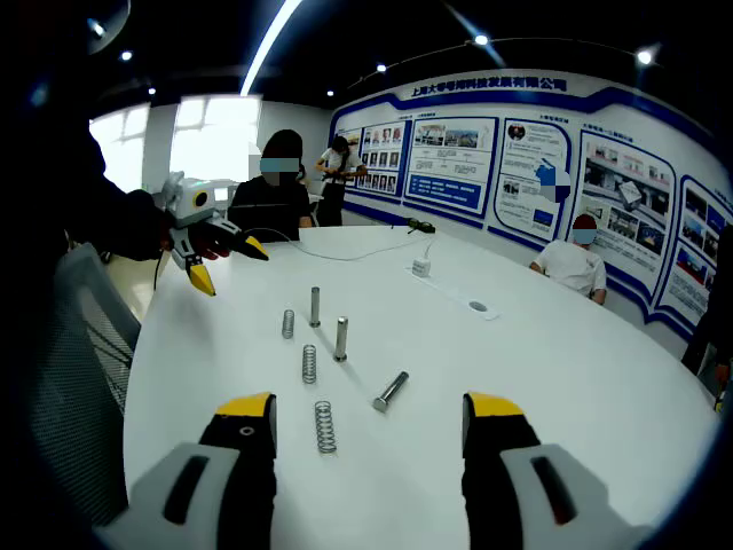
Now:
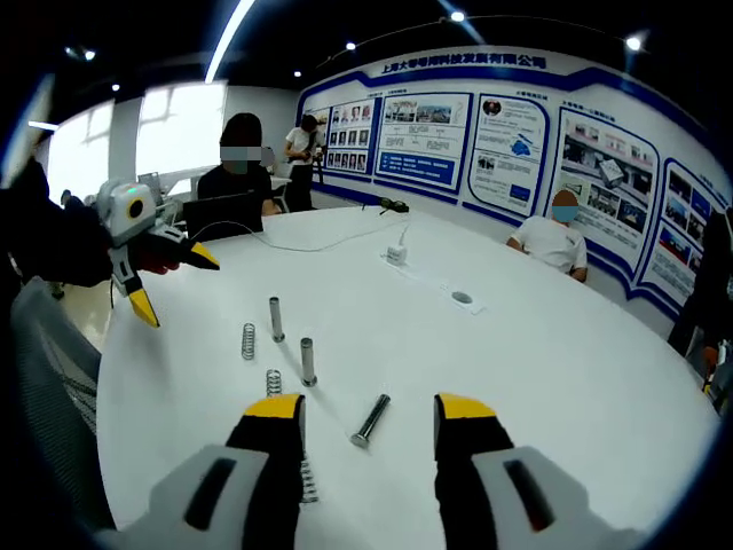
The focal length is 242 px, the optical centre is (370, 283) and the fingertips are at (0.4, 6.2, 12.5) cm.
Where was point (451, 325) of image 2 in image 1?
[466, 327]
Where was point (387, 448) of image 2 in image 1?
[404, 416]
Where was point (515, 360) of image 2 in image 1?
[523, 360]
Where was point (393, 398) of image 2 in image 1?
[410, 377]
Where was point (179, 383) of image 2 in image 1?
[219, 349]
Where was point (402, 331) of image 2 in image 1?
[422, 328]
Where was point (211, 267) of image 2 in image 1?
[261, 257]
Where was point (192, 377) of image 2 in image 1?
[234, 347]
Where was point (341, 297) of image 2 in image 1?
[370, 298]
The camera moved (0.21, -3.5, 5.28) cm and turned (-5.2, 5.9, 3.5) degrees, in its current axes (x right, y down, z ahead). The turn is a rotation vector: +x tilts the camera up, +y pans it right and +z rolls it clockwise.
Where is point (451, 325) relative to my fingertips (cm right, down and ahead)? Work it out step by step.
In image 1: (466, 327)
Lens distortion: small
With the camera's turn undone = (466, 327) rotated by (5.2, -5.9, -3.5) degrees = (439, 299)
Shift in y = 299 − 325 = -26 px
Pixels from centre = 299 − 283 = 16 px
Depth = (focal length × move down − pixels from centre × move ahead) ÷ shift = (242 × (-3.5) − 16 × 5.28) ÷ (-26) = (-847 − 84.48) ÷ (-26) = -931.48 ÷ (-26) = 35.8 cm
Right of the camera ≈ 12.6 cm
Down from the camera ≈ 6.6 cm
Offset = (right, down, depth) − fingertips = (12.6, 6.6, 35.8) − (0.4, 6.2, 12.5) = (12.2, 0.4, 23.3) cm
Between the fingers? no
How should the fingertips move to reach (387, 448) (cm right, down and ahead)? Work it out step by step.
In image 1: (404, 416)
Lens distortion: too large to triangulate
Depth ≈ 17.6 cm
Right of the camera ≈ 1.5 cm
Down from the camera ≈ 14.5 cm
Offset = (right, down, depth) − fingertips = (1.5, 14.5, 17.6) − (0.4, 6.2, 12.5) = (1.1, 8.3, 5.1) cm
Between the fingers? no
